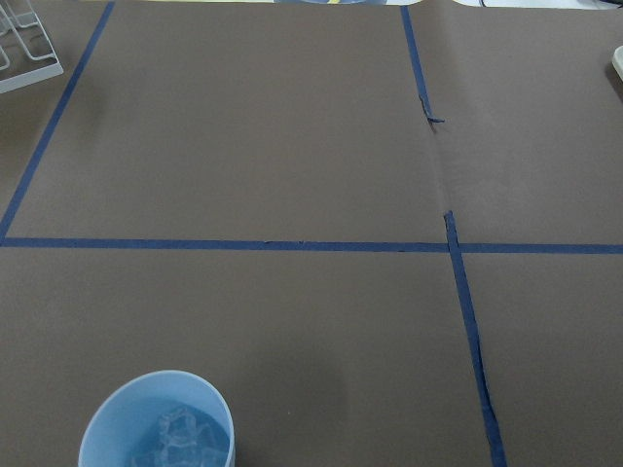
Say the depth of the surface at <54, 210>.

roughly 41.4 cm

Say the depth of the surface at <321, 391>.

roughly 32.8 cm

Say the depth of the surface at <271, 168>.

roughly 44.7 cm

Say the depth of the surface at <48, 89>.

roughly 50.9 cm

Say the depth of the surface at <520, 304>.

roughly 36.9 cm

Say the depth of the surface at <150, 348>.

roughly 34.4 cm

i need the depth for the surface at <350, 340>

roughly 35.0 cm

